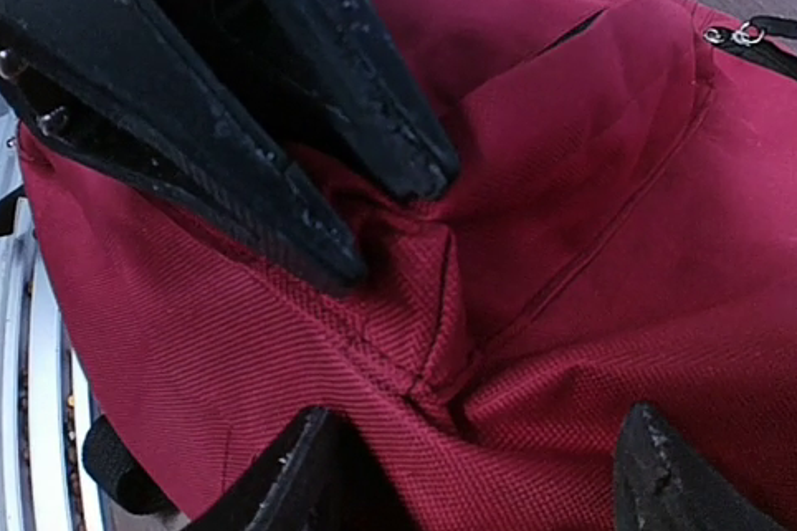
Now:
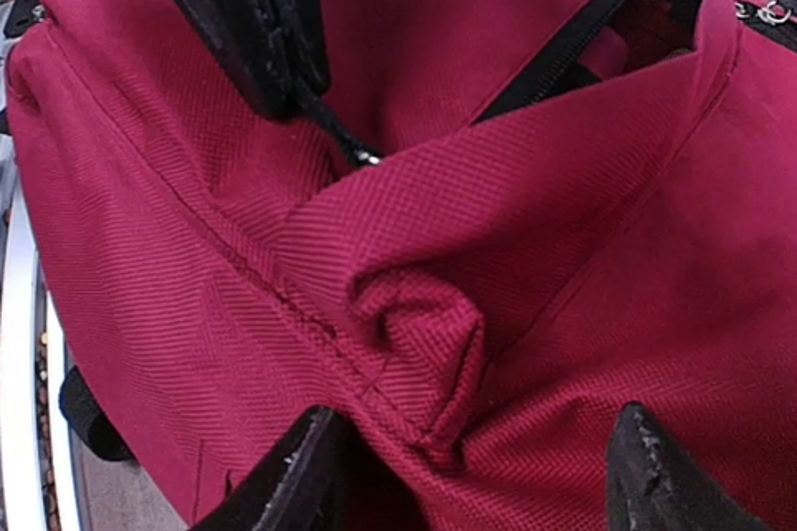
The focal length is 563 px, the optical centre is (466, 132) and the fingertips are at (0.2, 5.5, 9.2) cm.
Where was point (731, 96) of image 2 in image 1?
[710, 116]
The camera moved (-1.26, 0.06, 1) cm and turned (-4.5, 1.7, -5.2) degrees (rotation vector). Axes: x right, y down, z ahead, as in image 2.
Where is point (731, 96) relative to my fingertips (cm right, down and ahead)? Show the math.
In image 1: (710, 116)
Lens distortion: too large to triangulate
Depth by eye ≈ 21.6 cm
Right of the camera ≈ 11.0 cm
Down from the camera ≈ -1.5 cm
From the fingertips = (right, down, depth) - fingertips = (11.0, -1.5, 21.6) - (0.2, 5.5, 9.2) = (10.8, -7.0, 12.4) cm
Between the fingers? no
